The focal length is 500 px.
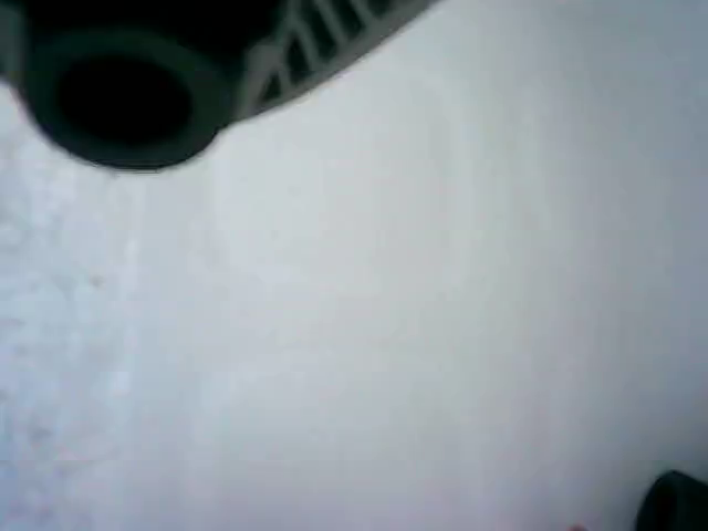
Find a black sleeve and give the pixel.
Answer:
[122,105]

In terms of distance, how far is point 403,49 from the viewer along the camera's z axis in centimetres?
20.1

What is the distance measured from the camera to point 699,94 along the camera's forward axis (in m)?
0.203
